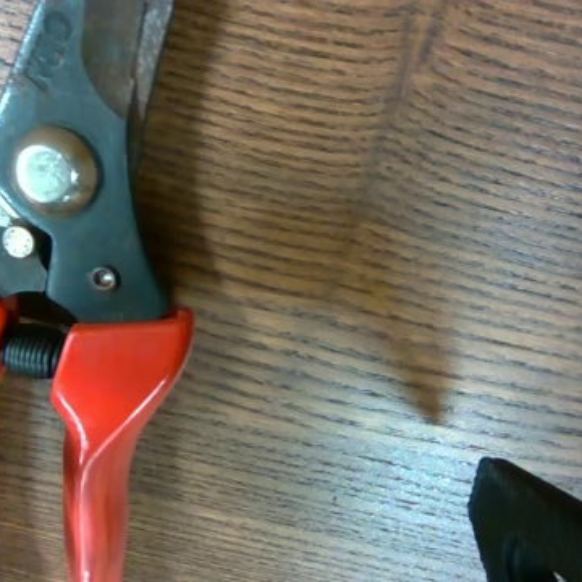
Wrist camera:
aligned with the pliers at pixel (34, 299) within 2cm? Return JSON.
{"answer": false}
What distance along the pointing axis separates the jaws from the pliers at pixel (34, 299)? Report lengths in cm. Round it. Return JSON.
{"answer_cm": 1}
